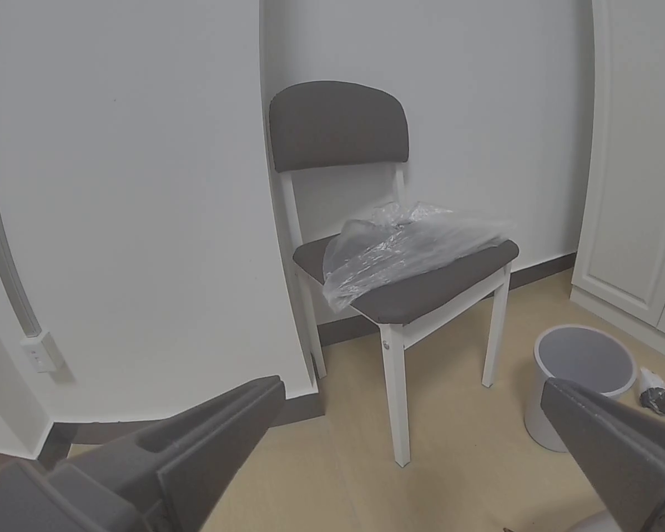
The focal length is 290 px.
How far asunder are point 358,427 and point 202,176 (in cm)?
66.0

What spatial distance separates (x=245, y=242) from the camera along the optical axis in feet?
1.79

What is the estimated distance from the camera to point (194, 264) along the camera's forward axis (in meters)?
0.54

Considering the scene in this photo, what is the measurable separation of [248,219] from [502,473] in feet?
2.43

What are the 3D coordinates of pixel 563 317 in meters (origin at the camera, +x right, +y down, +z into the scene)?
(0.873, 0.225, 0.864)

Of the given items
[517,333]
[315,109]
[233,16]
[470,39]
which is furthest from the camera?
[517,333]

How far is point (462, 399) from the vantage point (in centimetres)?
68.9

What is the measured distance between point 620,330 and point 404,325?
3.219 ft

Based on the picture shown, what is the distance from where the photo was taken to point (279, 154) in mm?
601

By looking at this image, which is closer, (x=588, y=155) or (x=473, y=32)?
(x=473, y=32)

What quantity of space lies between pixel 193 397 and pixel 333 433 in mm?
347

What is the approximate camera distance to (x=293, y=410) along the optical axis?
71.4 centimetres

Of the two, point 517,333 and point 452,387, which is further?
point 517,333

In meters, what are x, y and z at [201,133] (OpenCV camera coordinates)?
(-0.234, -0.218, 0.458)

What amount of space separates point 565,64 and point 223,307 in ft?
4.81

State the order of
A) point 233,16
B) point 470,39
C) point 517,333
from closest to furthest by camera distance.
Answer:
point 233,16 → point 470,39 → point 517,333

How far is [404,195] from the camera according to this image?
2.835 ft

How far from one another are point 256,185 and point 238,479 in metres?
0.64

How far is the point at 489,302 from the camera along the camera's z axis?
1073 millimetres

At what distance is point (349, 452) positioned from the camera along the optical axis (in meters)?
0.63

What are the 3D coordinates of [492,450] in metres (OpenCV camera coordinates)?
(0.340, 0.443, 0.532)

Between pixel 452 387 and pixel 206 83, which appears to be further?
pixel 452 387

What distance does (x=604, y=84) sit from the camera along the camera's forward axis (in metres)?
0.55
